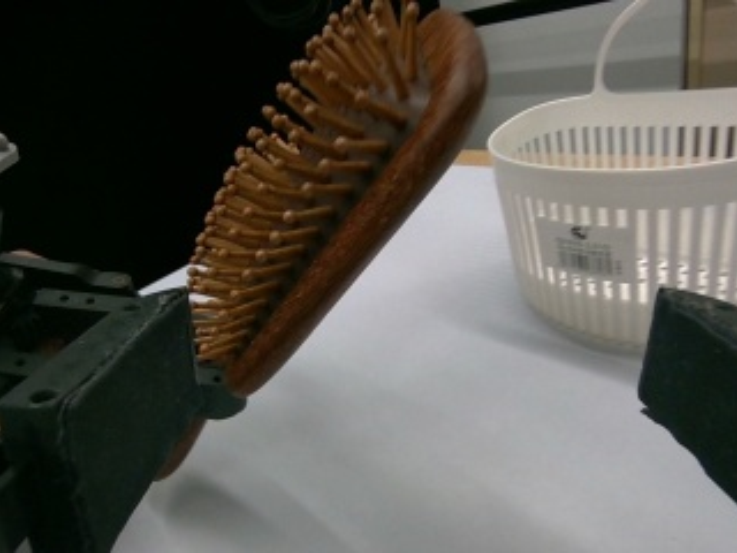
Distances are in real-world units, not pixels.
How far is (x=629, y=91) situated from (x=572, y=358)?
1347mm

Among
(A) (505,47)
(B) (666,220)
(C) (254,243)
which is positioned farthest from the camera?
(A) (505,47)

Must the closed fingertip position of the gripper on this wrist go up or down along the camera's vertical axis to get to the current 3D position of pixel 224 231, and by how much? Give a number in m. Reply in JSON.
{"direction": "up", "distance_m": 0.021}

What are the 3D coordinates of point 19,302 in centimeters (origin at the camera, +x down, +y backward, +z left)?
(1.0, -19.6, 13.7)

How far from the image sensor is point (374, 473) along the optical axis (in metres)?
0.23

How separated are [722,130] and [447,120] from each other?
0.24 m

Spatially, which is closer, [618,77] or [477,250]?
[477,250]

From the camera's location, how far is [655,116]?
288 mm

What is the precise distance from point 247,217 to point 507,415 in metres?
0.16

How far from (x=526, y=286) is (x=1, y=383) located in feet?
0.84

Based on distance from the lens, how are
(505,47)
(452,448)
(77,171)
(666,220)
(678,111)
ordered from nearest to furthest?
(666,220) → (452,448) → (678,111) → (77,171) → (505,47)

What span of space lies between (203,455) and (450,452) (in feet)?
0.45

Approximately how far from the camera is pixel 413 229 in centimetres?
45.5

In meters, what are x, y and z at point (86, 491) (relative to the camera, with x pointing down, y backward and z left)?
(0.027, -0.062, 0.035)

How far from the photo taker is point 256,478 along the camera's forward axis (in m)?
0.25

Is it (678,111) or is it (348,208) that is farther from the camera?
(678,111)

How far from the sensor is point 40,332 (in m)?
0.20

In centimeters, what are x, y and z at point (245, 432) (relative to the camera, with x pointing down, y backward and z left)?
(8.8, -28.2, 6.9)

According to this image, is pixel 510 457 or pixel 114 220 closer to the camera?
pixel 510 457

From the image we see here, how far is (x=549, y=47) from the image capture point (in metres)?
1.43

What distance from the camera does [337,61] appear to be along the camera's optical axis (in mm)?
134

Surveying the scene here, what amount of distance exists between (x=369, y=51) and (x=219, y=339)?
97 mm

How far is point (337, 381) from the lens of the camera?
29.9cm

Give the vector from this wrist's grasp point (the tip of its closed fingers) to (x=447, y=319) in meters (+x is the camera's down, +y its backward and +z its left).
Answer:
(0.021, -0.211, -0.042)

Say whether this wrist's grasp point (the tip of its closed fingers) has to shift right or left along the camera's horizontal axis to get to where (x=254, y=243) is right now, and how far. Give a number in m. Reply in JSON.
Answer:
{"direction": "left", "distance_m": 0.044}

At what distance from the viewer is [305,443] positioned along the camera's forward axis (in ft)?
0.86

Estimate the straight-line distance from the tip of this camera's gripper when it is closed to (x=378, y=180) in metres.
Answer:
0.03
